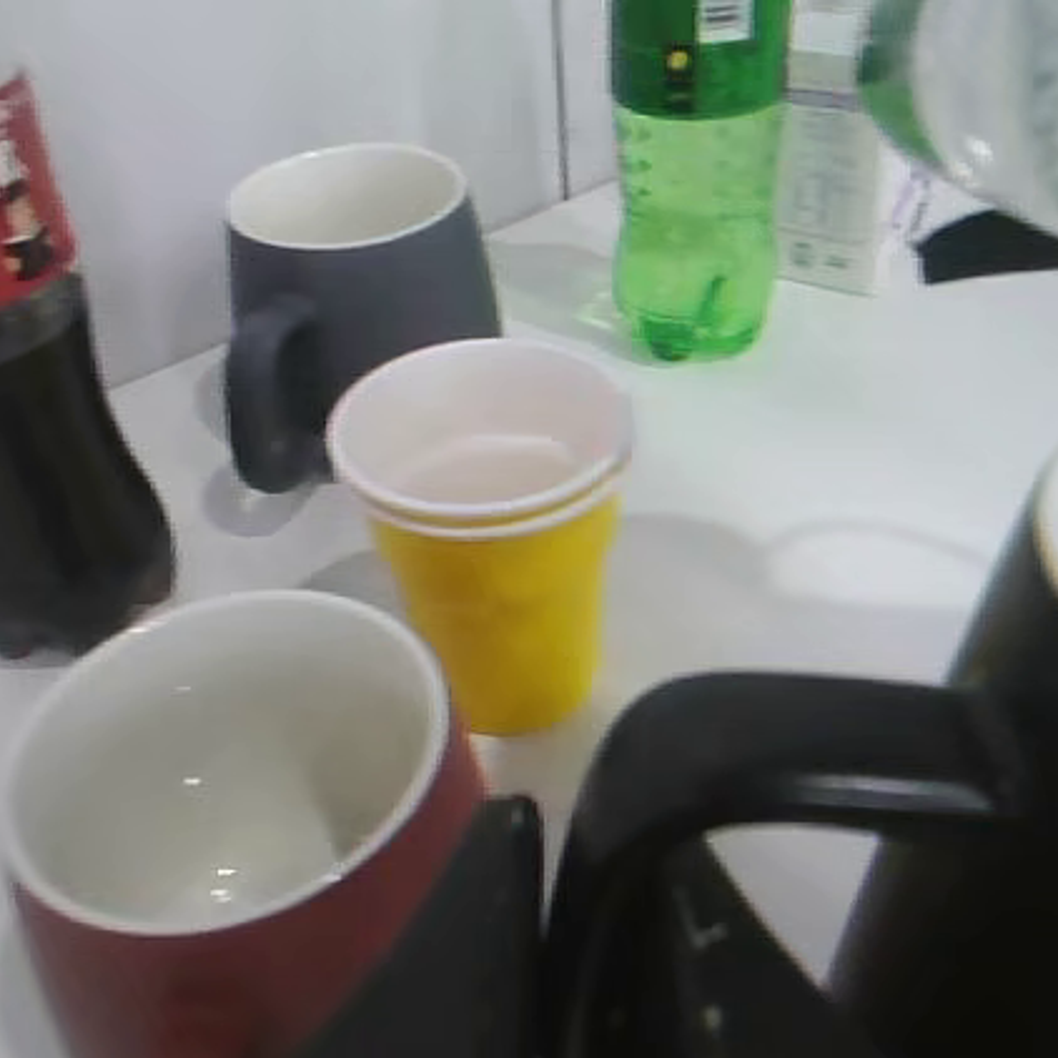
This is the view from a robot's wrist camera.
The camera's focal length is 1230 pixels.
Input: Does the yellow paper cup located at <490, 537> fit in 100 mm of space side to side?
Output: Yes
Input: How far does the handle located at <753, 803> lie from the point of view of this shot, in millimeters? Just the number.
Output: 88
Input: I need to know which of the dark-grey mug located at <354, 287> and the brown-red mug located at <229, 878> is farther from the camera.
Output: dark-grey mug
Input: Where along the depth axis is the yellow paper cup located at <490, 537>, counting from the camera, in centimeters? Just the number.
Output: 26.9
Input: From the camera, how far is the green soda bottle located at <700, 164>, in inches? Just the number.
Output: 16.0
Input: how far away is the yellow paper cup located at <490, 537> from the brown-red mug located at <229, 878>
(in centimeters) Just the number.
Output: 9.3
